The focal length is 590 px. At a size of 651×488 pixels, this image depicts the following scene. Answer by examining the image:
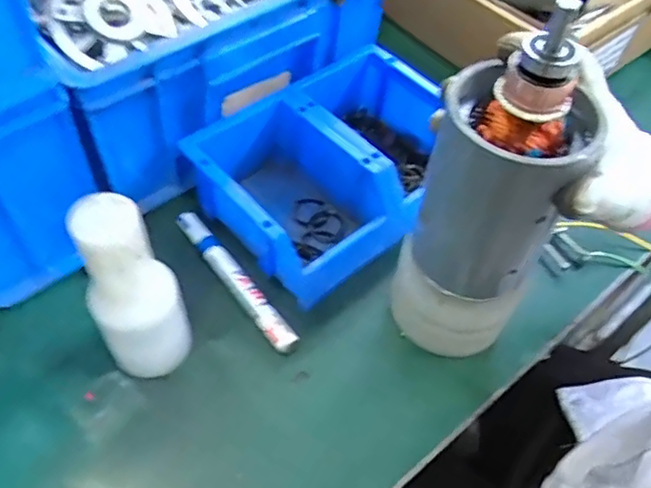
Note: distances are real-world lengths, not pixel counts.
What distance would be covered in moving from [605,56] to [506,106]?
1.440 ft

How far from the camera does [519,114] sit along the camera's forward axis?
28.1 centimetres

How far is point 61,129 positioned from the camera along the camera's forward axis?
1.182ft

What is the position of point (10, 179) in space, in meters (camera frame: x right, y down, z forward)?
(-0.194, -0.040, 0.361)

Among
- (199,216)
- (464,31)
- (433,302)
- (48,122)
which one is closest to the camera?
(48,122)

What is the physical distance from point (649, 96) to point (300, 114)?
431 millimetres

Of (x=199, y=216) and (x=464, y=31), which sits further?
(x=464, y=31)

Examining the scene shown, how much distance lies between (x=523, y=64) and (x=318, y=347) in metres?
0.247

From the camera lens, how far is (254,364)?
41.8cm

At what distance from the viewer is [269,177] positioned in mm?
528

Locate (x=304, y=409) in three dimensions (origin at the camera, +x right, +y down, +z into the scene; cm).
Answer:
(-1.5, 11.5, 40.9)

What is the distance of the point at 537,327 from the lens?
458mm

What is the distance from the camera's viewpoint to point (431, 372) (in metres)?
0.427

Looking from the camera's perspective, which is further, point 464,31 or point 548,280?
point 464,31

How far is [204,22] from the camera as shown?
0.440m

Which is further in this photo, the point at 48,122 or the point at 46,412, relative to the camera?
the point at 46,412

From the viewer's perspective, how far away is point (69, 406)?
1.294 feet

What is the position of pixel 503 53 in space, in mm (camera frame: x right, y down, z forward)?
(93, -100, 308)

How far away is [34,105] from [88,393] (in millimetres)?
193

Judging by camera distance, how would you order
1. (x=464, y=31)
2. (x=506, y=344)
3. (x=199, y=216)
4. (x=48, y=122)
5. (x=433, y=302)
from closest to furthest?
(x=48, y=122), (x=433, y=302), (x=506, y=344), (x=199, y=216), (x=464, y=31)

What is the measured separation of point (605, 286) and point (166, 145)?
1.254ft

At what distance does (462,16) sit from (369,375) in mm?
373

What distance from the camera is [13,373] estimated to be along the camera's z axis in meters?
0.399
